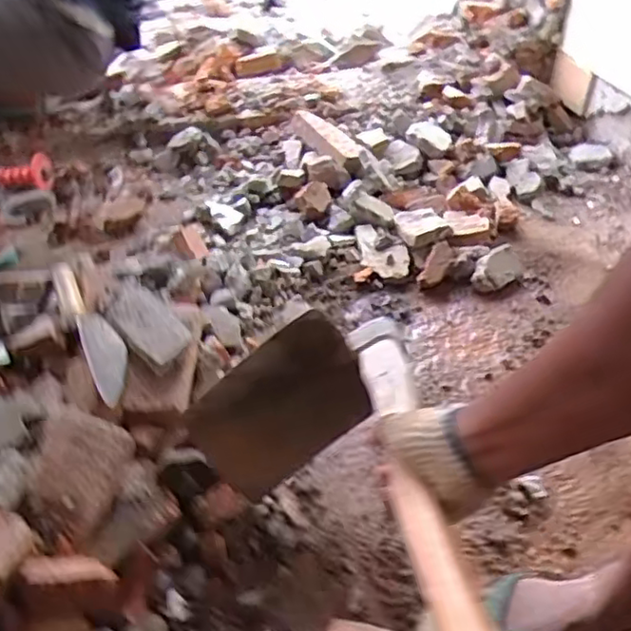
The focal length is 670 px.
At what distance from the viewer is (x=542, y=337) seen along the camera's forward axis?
3.726 feet

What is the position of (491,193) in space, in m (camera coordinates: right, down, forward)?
(0.362, -0.250, 1.382)

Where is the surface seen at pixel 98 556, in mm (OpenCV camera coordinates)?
(-234, 259, 725)

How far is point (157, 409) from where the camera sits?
0.88m

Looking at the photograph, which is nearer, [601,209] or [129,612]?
[129,612]

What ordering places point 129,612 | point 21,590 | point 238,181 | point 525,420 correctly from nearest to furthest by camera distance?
point 525,420
point 21,590
point 129,612
point 238,181

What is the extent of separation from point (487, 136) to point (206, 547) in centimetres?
110.0

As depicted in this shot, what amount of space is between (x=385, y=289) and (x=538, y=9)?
853 mm

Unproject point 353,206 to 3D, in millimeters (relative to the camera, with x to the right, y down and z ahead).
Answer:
(72, -210, 1301)

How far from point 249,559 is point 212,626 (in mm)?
95

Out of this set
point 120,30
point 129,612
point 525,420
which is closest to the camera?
point 525,420

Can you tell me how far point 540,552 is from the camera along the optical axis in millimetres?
840

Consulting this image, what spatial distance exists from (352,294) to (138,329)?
0.41m

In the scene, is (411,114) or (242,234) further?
(411,114)

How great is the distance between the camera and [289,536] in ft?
2.74

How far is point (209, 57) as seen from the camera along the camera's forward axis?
62.07 inches

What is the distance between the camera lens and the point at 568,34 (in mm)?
1441

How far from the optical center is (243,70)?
152.6cm

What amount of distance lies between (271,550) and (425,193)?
841mm

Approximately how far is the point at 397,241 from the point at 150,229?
46.3cm

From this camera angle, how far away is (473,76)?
158.7cm

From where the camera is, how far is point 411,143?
1.48 m

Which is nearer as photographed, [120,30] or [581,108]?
[120,30]
